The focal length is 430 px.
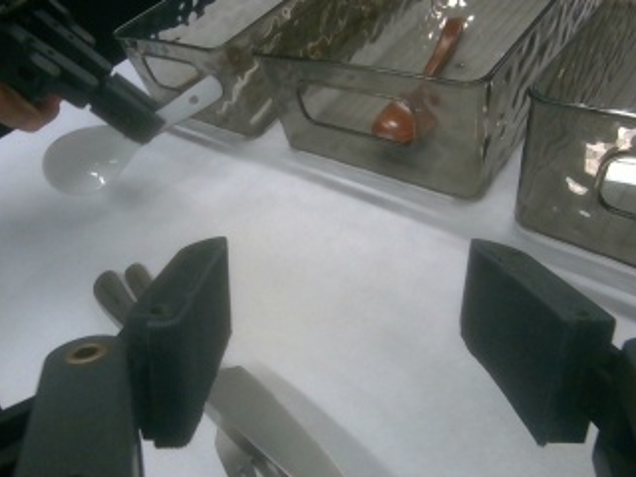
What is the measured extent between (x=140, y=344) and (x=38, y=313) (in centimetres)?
26.0

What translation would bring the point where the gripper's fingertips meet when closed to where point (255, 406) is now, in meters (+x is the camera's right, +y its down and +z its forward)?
(-0.032, 0.063, 0.066)

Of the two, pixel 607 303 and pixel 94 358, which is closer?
pixel 94 358

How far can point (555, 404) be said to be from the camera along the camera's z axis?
0.239 feet

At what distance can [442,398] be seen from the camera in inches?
7.17

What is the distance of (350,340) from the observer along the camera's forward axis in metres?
0.210

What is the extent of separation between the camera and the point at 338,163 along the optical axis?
299 millimetres

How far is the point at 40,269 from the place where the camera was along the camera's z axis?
0.303 metres

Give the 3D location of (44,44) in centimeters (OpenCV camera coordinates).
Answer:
(-15.2, -10.8, 23.5)

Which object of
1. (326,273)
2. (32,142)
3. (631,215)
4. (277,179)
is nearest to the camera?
(631,215)

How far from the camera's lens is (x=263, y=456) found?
0.166 metres

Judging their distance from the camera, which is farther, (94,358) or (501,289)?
(501,289)

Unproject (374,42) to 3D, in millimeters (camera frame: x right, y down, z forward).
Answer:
(49, -169, 372)

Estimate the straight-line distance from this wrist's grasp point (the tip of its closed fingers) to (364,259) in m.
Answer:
0.129

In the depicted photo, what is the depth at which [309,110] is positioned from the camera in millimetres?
278

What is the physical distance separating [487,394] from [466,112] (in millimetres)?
126

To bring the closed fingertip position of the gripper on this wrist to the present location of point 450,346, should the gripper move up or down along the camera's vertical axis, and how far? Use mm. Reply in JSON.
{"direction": "down", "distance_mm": 42}

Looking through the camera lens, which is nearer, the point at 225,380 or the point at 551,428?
the point at 551,428

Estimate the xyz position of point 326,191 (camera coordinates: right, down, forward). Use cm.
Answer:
(0.6, -3.1, 28.4)

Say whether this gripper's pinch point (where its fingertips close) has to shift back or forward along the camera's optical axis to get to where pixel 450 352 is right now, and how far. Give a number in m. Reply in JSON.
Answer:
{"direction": "forward", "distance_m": 0.082}

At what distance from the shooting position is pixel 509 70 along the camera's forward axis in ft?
0.678

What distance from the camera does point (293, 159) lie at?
315 mm

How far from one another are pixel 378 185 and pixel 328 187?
33 millimetres

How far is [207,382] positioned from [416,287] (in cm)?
15.7

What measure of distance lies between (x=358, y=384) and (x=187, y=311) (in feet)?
0.466

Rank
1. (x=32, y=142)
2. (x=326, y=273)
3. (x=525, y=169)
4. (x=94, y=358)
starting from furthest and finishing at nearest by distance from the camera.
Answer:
(x=32, y=142), (x=326, y=273), (x=525, y=169), (x=94, y=358)
